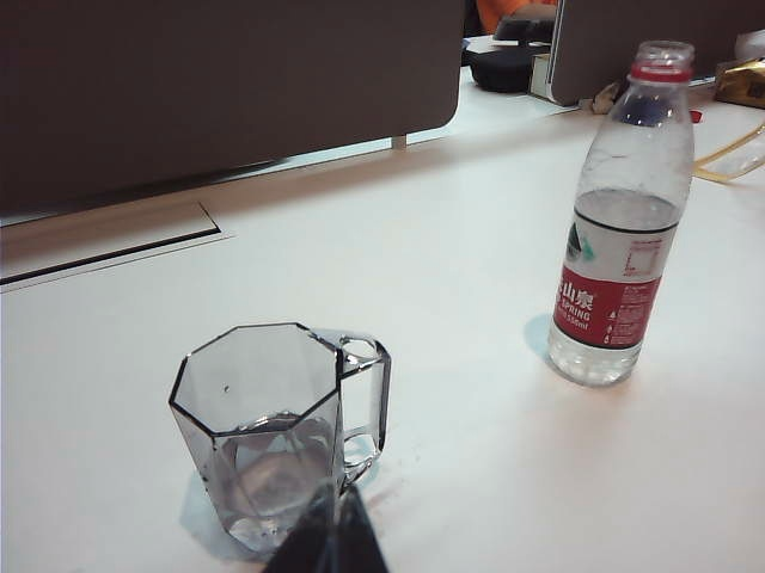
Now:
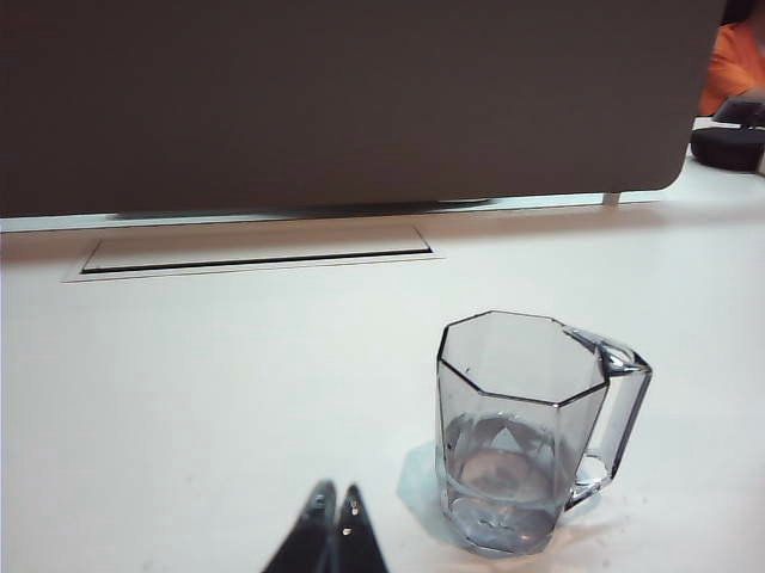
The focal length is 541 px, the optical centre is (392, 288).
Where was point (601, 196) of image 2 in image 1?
[390, 140]
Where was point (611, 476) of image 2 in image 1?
[379, 450]
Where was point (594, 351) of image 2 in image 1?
[334, 351]
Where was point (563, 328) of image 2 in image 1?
[307, 332]
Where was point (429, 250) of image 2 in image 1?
[217, 229]
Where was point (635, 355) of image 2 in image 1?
[377, 343]
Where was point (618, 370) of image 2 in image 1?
[353, 369]
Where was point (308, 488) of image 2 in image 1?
[83, 544]
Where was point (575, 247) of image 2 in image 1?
[366, 201]
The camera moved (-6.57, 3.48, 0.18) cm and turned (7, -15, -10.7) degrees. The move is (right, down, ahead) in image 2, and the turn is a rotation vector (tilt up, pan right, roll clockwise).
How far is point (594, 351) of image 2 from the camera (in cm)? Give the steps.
Match in image 1: (334, 351)
Lens distortion: small
Without the rotation = (334, 351) rotated by (-7, 15, 10.7) degrees = (459, 421)
Shift in x = 459 − 594 = -135 px
Pixels from centre = 459 − 392 = 67 px
Depth = (focal length × move right − pixels from centre × move ahead) / shift = (541 × (-6.57) − 67 × 0.18) / (-135) = (-3554.37 − 12.06) / (-135) = -3566.43 / (-135) = 26.4 cm
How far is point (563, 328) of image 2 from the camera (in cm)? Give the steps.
Match in image 1: (307, 332)
Lens distortion: small
Without the rotation = (307, 332) rotated by (-7, 15, 10.7) degrees = (436, 395)
Shift in x = 436 − 563 = -127 px
Pixels from centre = 436 − 392 = 44 px
Depth = (focal length × move right − pixels from centre × move ahead) / shift = (541 × (-6.57) − 44 × 0.18) / (-127) = (-3554.37 − 7.92) / (-127) = -3562.29 / (-127) = 28.0 cm
